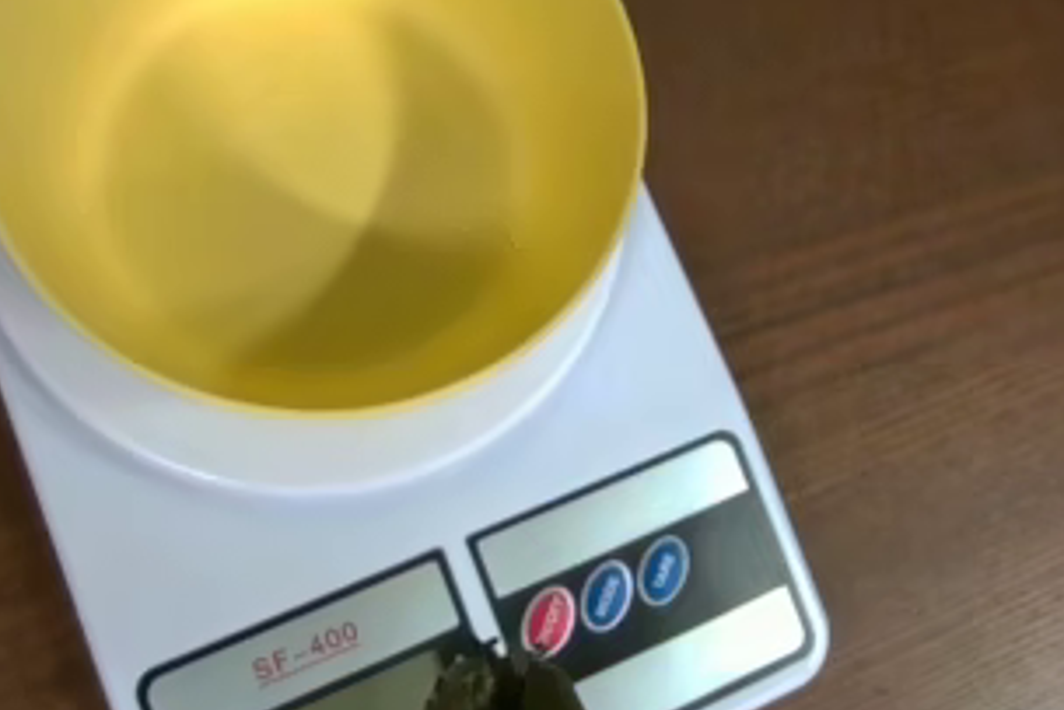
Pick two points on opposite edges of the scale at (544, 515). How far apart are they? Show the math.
Real size ≈ 15.1 cm
Edge pixels: (65, 574), (708, 333)
Apparent size = √((708 − 65)² + (574 − 333)²) = 687 px
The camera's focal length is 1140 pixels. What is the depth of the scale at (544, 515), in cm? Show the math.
Depth = focal length × real size / apparent size = 1140 × 15.1 / 687 = 25.1 cm
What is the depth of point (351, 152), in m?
0.245
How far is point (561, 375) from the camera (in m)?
0.253
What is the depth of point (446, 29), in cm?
24.8
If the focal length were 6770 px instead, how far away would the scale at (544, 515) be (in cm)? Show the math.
Depth = focal length × real size / apparent size = 6770 × 15.1 / 687 = 148.8 cm
